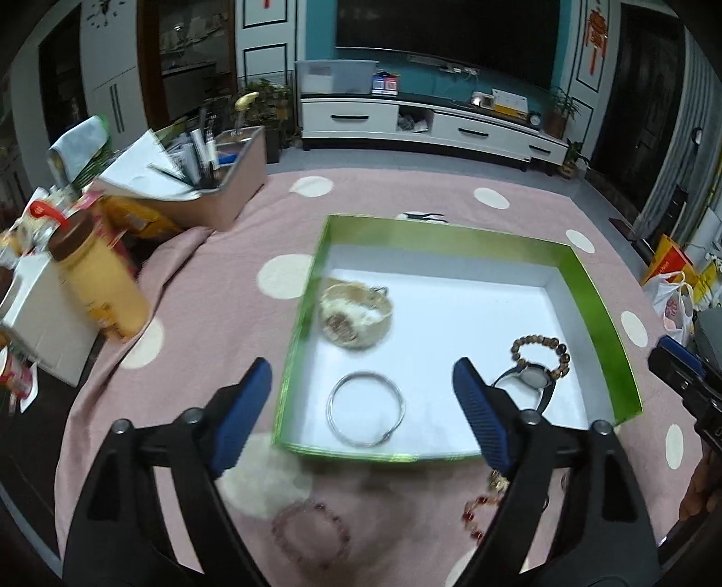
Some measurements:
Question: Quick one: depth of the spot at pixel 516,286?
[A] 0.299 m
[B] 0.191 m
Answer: [A] 0.299 m

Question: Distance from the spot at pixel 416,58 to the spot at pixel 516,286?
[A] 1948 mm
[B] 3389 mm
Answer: [A] 1948 mm

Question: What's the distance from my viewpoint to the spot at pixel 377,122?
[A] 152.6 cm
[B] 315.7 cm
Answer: [A] 152.6 cm

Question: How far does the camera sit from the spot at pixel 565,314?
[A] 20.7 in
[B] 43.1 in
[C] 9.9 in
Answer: [C] 9.9 in

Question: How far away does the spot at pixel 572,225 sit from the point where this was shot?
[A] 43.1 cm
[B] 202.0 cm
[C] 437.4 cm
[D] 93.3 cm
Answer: [A] 43.1 cm

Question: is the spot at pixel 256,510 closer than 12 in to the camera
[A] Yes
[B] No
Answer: [A] Yes

